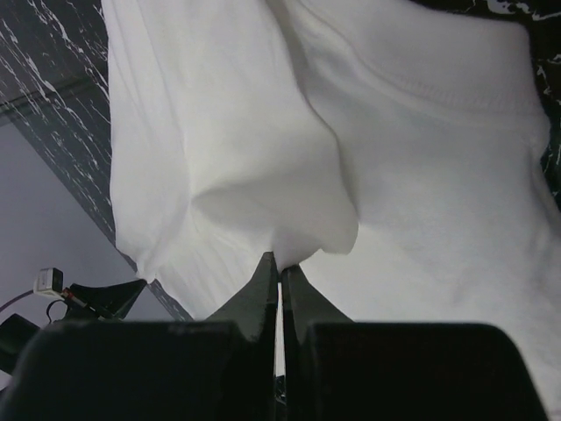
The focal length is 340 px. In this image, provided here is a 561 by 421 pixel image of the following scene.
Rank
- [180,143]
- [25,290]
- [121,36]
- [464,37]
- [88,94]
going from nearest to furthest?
[464,37]
[121,36]
[180,143]
[88,94]
[25,290]

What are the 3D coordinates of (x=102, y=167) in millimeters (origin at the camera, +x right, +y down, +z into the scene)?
(-243, -62, 456)

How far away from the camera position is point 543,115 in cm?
10.1

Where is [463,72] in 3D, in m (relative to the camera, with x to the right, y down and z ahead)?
(0.057, -0.045, 0.107)

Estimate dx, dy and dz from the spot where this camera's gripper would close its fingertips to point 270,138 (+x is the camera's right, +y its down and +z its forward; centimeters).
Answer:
(-0.5, -6.0, 3.4)

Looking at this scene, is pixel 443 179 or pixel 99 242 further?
pixel 99 242

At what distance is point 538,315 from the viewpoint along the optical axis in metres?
0.14

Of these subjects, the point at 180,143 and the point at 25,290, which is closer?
the point at 180,143

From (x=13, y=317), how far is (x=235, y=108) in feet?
1.96

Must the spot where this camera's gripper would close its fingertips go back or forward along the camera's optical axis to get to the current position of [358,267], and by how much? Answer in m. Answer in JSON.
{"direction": "forward", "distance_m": 0.061}

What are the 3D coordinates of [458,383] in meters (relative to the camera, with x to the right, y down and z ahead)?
(0.016, 0.015, 0.031)

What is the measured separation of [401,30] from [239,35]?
72 mm

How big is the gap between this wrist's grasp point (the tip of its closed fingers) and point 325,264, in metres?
0.09

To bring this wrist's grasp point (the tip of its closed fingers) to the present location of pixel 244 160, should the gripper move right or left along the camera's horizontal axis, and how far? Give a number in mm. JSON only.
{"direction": "left", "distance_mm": 22}

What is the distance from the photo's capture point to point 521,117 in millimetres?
105

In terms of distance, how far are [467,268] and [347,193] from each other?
64mm

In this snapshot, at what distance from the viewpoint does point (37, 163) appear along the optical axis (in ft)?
2.35

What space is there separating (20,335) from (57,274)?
0.11 m

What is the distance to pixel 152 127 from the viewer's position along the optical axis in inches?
10.31

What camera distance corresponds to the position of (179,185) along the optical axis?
11.73 inches

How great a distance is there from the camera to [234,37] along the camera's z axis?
0.15 meters

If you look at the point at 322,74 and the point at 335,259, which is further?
the point at 335,259

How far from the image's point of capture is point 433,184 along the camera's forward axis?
0.14 metres

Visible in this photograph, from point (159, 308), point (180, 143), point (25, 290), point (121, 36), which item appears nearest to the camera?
point (121, 36)

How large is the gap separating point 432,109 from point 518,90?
0.085 feet

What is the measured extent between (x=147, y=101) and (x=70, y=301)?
0.49m

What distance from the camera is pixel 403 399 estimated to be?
0.03 m
